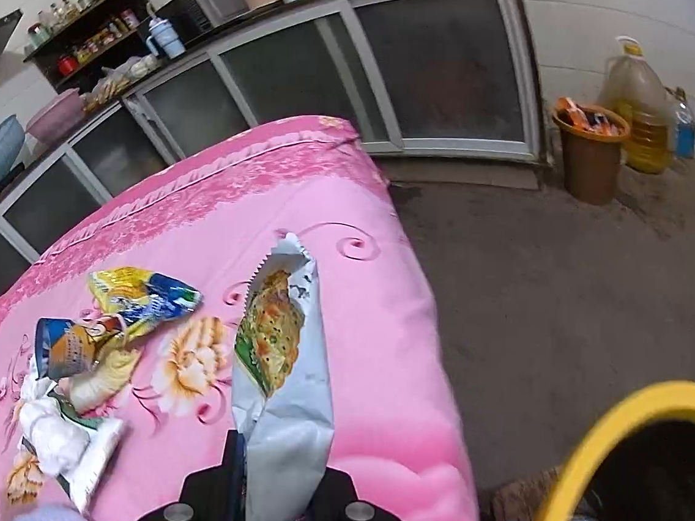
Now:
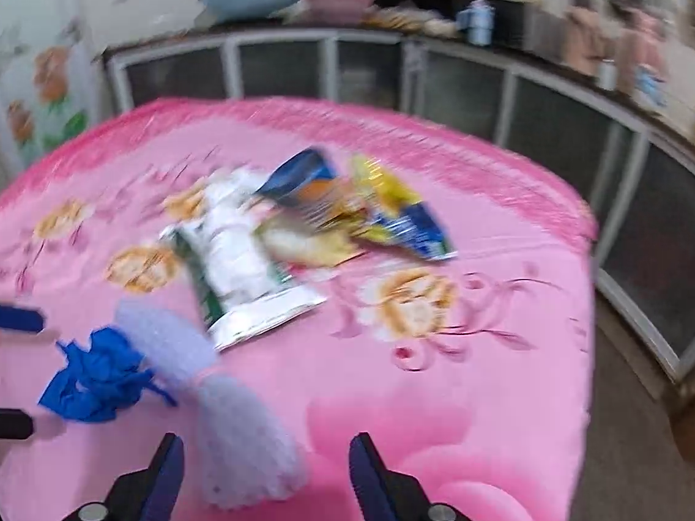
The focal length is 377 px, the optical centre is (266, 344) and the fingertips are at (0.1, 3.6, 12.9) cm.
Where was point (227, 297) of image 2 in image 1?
[63, 472]
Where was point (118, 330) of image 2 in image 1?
out of view
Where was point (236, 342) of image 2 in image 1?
[90, 498]
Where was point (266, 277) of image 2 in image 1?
[74, 440]
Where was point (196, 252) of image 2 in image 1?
[35, 451]
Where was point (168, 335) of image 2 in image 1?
out of view
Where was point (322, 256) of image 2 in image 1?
[113, 382]
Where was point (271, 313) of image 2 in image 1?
[95, 460]
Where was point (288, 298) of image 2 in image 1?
[99, 439]
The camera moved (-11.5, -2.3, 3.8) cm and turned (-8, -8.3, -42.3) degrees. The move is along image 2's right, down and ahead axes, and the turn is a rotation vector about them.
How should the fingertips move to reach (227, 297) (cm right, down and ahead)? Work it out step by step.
In image 1: (63, 472)
Lens distortion: too large to triangulate
Depth by eye ≈ 24.8 cm
Right of the camera = (x − centre x) × depth / focal length = (227 − 266) × 24.8 / 377 = -2.6 cm
Down from the camera = (y − centre y) × depth / focal length = (297 − 344) × 24.8 / 377 = -3.1 cm
From the fingertips = (right, down, depth) − fingertips = (-2.6, -3.1, 24.8) − (0.1, 3.6, 12.9) = (-2.7, -6.7, 11.9) cm
Between the fingers? no
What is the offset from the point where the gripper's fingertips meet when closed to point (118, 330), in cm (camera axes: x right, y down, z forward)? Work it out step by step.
In image 1: out of view, so can't triangulate
Depth by eye ≈ 21.7 cm
Right of the camera ≈ -8.9 cm
Down from the camera ≈ -0.8 cm
From the fingertips = (right, down, depth) − fingertips = (-8.9, -0.8, 21.7) − (0.1, 3.6, 12.9) = (-9.0, -4.4, 8.8) cm
Between the fingers? no
